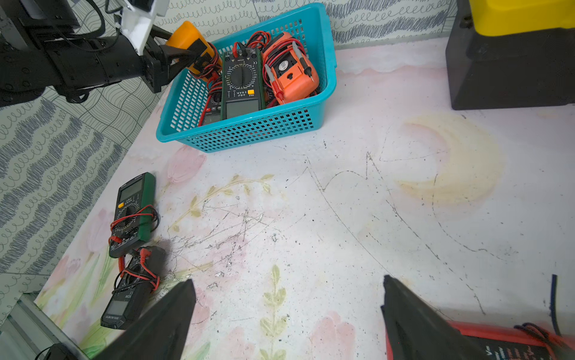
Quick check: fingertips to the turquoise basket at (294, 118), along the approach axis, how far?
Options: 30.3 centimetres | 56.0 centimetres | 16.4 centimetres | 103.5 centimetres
30.3 centimetres

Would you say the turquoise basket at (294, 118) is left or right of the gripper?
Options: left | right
right

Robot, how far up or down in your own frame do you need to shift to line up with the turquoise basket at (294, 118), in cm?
up: 1.4 centimetres

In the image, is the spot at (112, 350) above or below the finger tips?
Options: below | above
below

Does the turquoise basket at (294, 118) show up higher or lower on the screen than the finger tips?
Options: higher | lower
higher

